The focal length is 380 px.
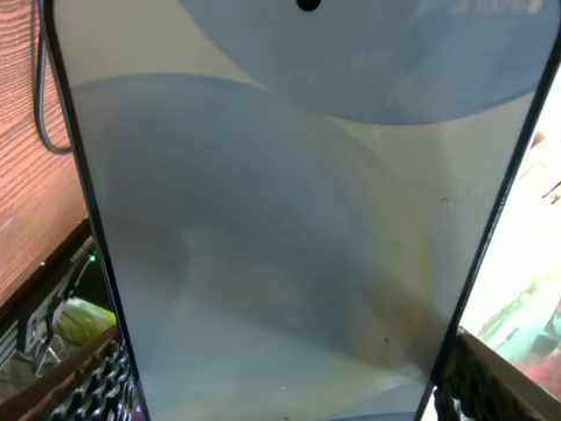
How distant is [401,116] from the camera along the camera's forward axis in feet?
0.209

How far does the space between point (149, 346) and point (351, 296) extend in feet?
0.161

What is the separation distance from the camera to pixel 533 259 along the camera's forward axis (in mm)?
1025

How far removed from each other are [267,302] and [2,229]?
0.967ft

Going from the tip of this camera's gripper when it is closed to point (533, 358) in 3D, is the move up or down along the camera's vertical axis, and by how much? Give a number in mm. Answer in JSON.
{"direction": "down", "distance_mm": 451}

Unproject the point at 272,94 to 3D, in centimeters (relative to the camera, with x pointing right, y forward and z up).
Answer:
(-0.1, 6.3, 1.9)

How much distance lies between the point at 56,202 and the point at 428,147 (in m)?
0.379

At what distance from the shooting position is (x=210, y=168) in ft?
0.224

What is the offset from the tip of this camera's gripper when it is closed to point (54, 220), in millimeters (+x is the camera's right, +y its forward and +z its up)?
(-221, 274, 24)

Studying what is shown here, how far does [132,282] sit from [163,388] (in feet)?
0.114

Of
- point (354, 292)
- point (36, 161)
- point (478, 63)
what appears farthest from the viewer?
point (36, 161)

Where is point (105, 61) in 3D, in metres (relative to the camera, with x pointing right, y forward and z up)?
(-0.028, 0.060, 0.024)

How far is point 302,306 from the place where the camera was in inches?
3.28

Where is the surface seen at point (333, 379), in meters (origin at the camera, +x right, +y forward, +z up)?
(0.013, 0.094, -0.042)

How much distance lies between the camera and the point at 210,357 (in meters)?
0.091

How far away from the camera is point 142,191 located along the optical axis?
2.75 inches

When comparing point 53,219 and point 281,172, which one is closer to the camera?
point 281,172

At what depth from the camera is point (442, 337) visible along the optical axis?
3.38 inches

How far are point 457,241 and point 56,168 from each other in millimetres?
347

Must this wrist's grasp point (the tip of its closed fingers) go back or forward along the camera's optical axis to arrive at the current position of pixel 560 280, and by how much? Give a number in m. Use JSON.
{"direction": "forward", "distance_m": 0.960}

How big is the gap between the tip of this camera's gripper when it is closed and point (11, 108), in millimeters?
236

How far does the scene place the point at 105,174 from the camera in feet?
0.224

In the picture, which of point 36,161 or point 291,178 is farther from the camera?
point 36,161

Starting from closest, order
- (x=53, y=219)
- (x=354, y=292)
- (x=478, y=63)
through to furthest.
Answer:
(x=478, y=63) < (x=354, y=292) < (x=53, y=219)

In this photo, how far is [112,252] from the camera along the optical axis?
7.6 cm

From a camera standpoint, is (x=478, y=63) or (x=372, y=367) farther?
(x=372, y=367)

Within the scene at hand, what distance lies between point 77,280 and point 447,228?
0.422m
